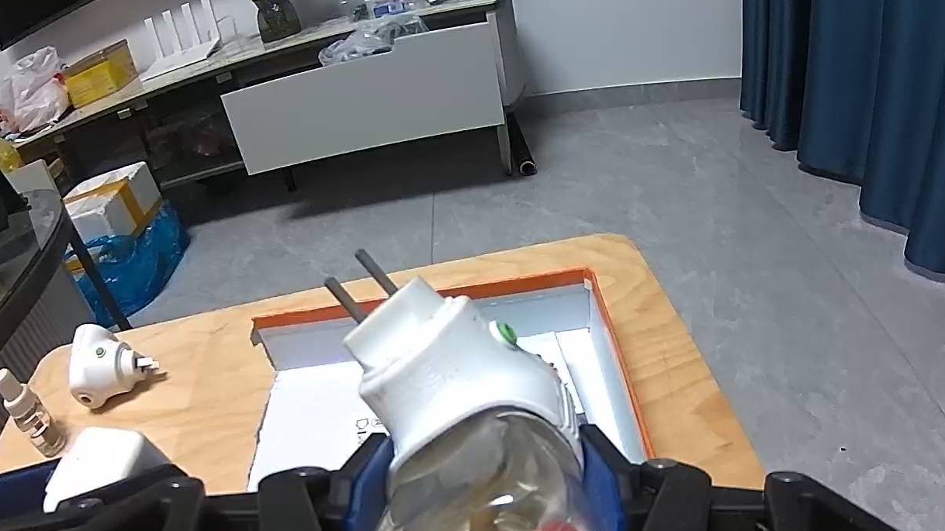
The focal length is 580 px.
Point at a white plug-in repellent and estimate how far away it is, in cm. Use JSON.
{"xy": [453, 381], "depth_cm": 12.5}
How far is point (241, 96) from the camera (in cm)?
110.4
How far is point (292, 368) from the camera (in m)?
0.390
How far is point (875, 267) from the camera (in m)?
0.937
